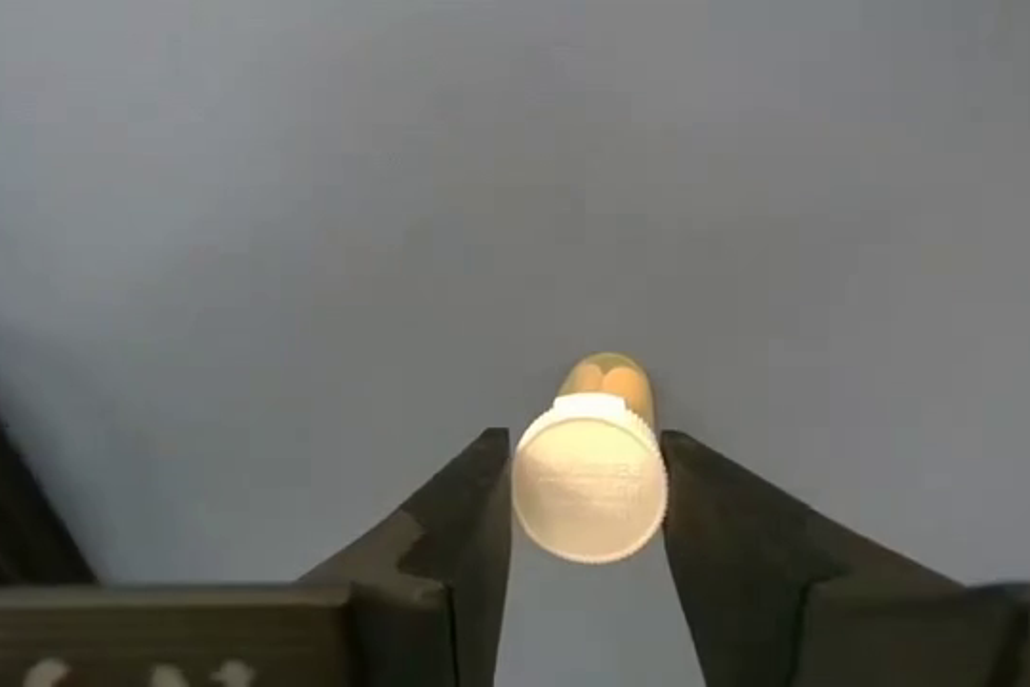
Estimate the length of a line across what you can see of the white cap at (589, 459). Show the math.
Actual size ≈ 2.7 cm
Endpoints: (589, 394), (589, 562)
Apparent size = 562 - 394 = 168 px
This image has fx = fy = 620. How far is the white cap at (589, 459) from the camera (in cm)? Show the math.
Depth = focal length × actual size / apparent size = 620 × 2.7 / 168 = 10.0 cm
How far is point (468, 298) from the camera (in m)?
0.17
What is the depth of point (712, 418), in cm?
16.4
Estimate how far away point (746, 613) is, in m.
0.07
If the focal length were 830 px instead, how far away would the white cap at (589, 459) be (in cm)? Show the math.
Depth = focal length × actual size / apparent size = 830 × 2.7 / 168 = 13.3 cm
